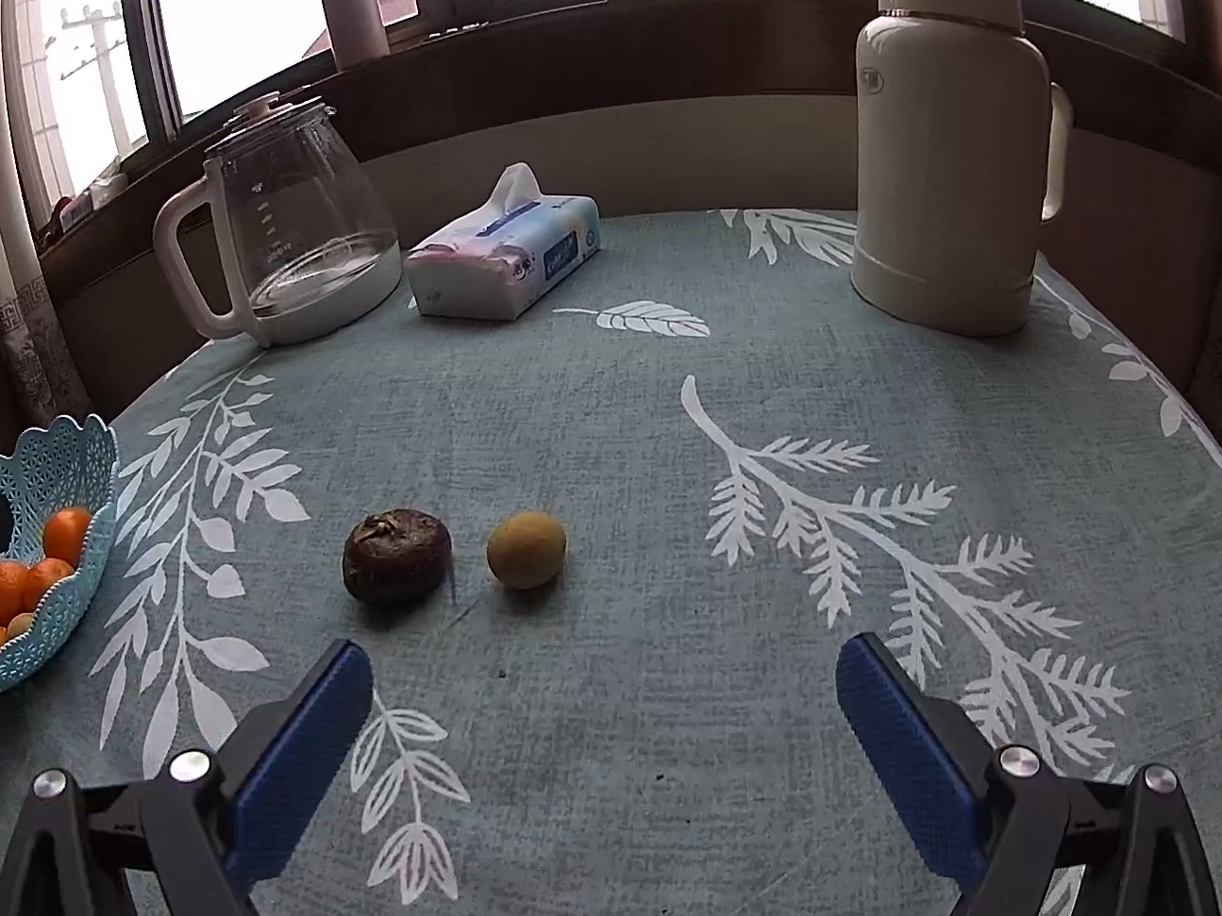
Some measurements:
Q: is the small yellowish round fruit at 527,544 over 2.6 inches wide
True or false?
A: false
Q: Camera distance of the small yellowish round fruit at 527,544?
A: approximately 7.5 inches
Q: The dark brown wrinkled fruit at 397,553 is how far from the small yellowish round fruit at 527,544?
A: approximately 1.9 inches
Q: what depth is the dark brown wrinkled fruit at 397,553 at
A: approximately 7.7 inches
